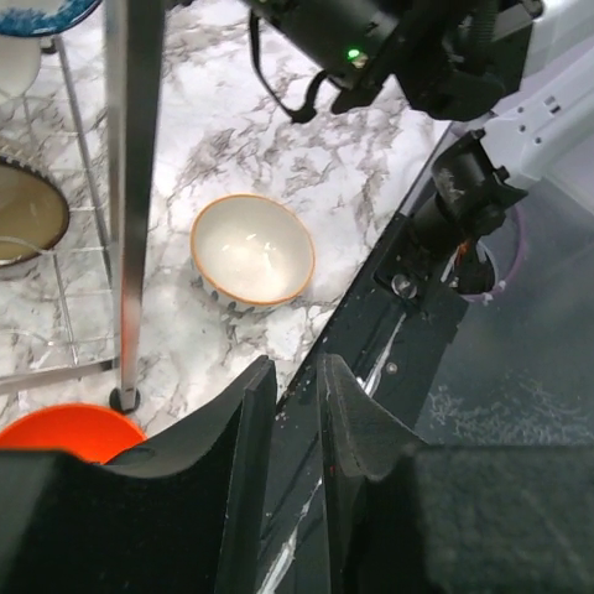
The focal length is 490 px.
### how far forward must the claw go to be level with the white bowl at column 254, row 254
10.2 inches

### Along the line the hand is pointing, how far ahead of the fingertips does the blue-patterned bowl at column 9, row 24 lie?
8.7 inches

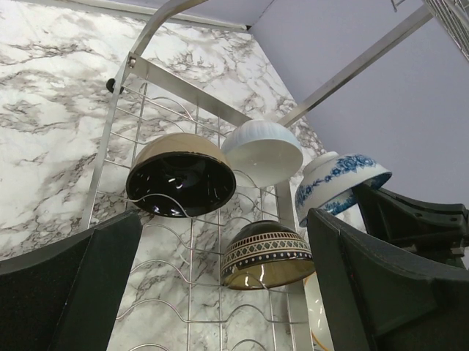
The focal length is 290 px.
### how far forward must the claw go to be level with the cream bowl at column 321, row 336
0.5 inches

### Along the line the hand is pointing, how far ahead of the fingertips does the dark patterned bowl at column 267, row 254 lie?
1.8 inches

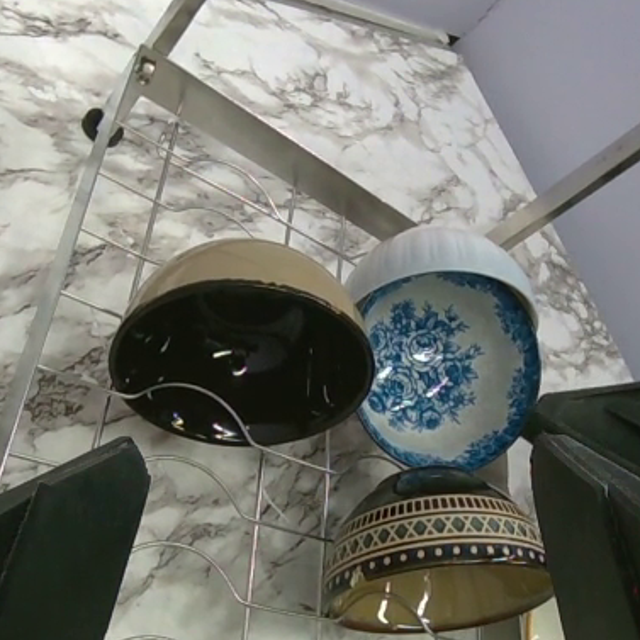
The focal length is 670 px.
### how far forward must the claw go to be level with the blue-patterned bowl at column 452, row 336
6.7 inches

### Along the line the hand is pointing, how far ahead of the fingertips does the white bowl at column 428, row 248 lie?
7.4 inches

